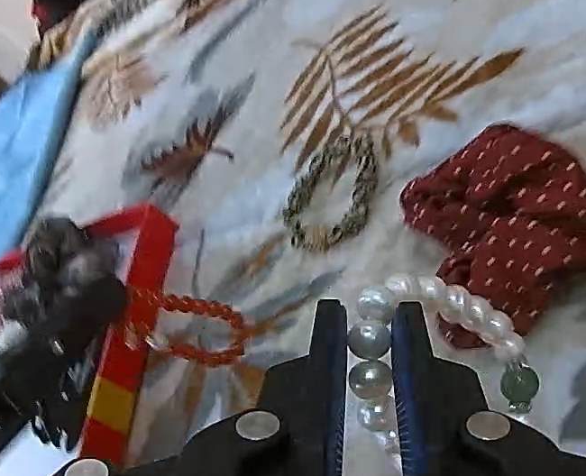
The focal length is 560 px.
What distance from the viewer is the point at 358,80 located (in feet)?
1.10

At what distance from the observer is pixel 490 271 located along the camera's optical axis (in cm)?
18.7

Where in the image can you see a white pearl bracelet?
(466,304)

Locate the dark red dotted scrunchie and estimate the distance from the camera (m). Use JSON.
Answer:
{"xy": [507, 214], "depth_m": 0.199}

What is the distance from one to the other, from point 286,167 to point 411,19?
0.13m

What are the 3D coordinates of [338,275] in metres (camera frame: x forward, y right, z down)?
(0.271, 0.022, 0.018)

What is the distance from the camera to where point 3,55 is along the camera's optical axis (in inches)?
49.23

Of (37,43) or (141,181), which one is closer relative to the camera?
(141,181)

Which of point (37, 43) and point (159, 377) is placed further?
point (37, 43)

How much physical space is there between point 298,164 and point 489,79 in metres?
0.13

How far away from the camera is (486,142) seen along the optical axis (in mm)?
217

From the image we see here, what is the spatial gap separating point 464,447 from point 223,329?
237mm

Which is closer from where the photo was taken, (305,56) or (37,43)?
(305,56)

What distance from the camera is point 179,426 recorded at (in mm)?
289

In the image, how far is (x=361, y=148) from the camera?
304 millimetres

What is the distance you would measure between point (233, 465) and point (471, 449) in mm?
34

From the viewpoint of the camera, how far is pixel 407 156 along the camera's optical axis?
273 millimetres

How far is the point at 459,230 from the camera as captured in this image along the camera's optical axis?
8.30 inches

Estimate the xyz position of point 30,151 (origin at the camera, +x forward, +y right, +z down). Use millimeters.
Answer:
(688, -361, -106)
